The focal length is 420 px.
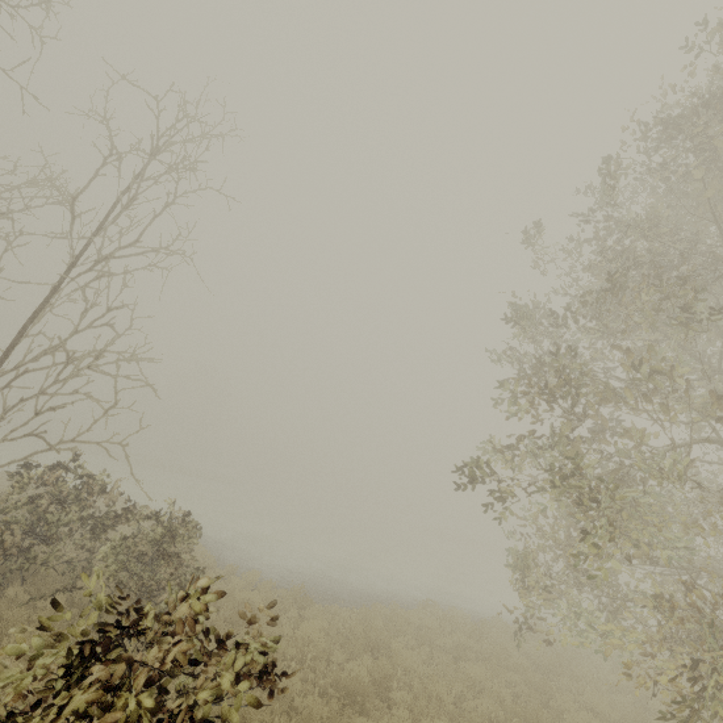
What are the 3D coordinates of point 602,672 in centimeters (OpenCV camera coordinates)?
(723, 935, 1262)

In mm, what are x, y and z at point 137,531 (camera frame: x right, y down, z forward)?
(-4972, 3789, 9267)

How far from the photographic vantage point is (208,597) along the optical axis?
104 inches

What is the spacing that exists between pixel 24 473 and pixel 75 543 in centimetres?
183

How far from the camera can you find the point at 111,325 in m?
8.03

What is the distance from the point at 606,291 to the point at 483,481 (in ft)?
13.5

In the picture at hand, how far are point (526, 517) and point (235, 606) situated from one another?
7.55 metres

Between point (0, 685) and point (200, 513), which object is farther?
point (200, 513)

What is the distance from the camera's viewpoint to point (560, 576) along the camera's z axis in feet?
32.6

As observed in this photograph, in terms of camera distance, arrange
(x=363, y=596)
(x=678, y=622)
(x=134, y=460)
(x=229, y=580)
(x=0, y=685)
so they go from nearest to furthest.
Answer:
(x=0, y=685), (x=678, y=622), (x=229, y=580), (x=363, y=596), (x=134, y=460)

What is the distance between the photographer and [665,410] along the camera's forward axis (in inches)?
269

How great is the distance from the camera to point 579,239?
1090 cm

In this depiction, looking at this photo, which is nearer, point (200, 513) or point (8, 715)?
point (8, 715)

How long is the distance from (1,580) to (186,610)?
346 inches

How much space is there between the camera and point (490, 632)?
43.3 feet

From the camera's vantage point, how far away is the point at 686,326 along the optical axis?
6789 millimetres

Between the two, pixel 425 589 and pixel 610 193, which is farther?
pixel 425 589

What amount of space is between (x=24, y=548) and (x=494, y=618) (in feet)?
47.2

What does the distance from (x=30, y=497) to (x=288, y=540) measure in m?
18.8

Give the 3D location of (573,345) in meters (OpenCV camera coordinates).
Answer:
(4.93, -0.36, 9.82)

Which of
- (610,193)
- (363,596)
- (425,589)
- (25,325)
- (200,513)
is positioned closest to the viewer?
(25,325)
